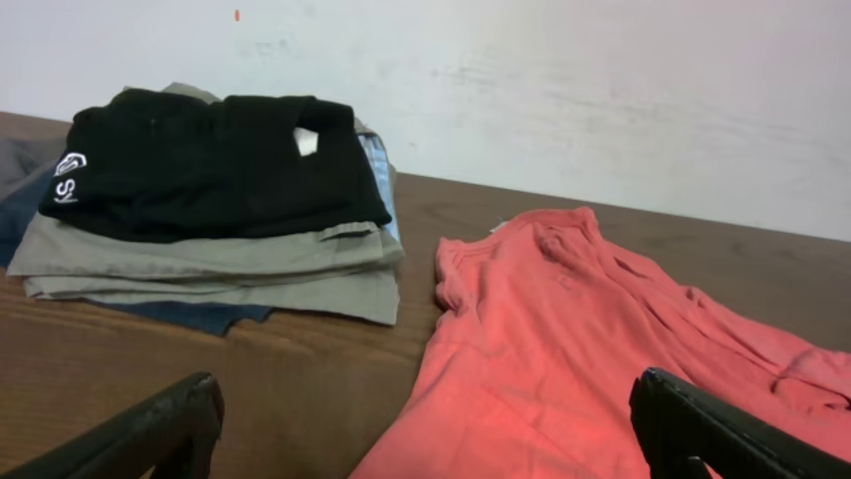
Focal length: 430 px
For alignment with the red cloth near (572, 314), the direction of travel is right.
Counting only the direction the gripper points, the red cloth is ahead of the jaw tips by 25.8 cm.
To grasp the T-shirt near (181, 168), the jaws have to slide left.
The along-axis distance from the fingertips to the T-shirt near (181, 168) works out to 23.7 cm.
